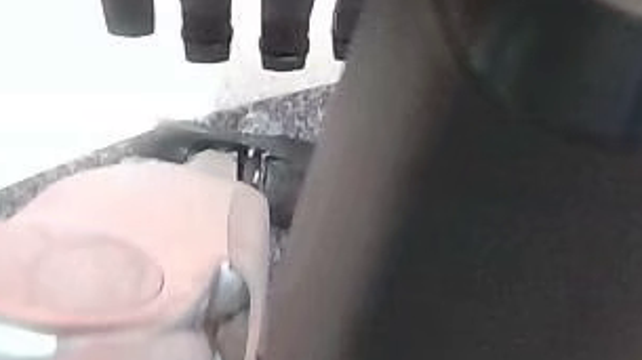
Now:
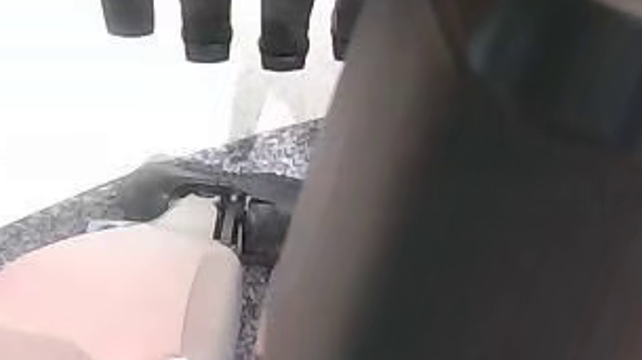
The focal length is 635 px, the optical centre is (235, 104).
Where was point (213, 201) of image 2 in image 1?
[231, 155]
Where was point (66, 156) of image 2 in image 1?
[82, 116]
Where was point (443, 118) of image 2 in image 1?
on the gripper
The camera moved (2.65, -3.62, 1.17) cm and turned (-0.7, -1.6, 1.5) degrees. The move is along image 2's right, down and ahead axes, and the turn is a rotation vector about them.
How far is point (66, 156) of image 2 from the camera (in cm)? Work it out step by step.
Match in image 1: (82, 116)
Lens distortion: small
Corrected for the turn = (82, 116) rotated by (0.7, 1.6, -1.5) degrees = (101, 112)
Disparity in y = 112 − 156 = -44 px
Pixels from centre = 112 − 104 = 8 px
Depth = (focal length × move down − pixels from centre × move ahead) / disparity = (635 × (-3.62) − 8 × 1.17) / (-44) = (-2298.7 − 9.36) / (-44) = -2308.06 / (-44) = 52.5 cm
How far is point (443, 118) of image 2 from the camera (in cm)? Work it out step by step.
Match in image 1: it moves with the camera, so can't triangulate
Estimated depth ≈ 6.2 cm
